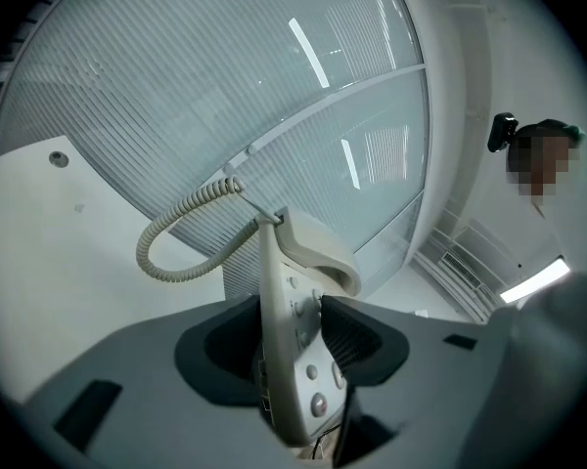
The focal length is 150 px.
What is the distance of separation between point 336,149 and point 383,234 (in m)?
0.958

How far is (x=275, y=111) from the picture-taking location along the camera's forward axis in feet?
1.311

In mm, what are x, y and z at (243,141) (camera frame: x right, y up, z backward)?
(-166, 306, -421)

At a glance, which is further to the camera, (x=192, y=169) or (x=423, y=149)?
(x=423, y=149)

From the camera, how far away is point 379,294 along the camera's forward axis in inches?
103.90

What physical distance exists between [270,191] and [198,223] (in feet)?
1.029

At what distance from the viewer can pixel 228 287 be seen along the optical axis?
2.761 ft

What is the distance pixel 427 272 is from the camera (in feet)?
8.223

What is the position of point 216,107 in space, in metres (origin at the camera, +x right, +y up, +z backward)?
(-0.228, 0.373, -0.324)

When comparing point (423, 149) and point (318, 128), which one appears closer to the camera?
point (318, 128)

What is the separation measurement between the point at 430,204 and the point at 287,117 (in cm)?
192.5

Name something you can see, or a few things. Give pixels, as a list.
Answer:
- coiled cord (145, 242)
- phone (293, 372)

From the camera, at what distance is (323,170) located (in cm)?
61.7

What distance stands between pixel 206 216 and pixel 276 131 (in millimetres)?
404

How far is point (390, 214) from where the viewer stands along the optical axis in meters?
1.066

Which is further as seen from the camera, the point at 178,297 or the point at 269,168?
the point at 269,168

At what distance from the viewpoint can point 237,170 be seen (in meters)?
0.474

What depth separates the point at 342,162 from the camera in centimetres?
63.0
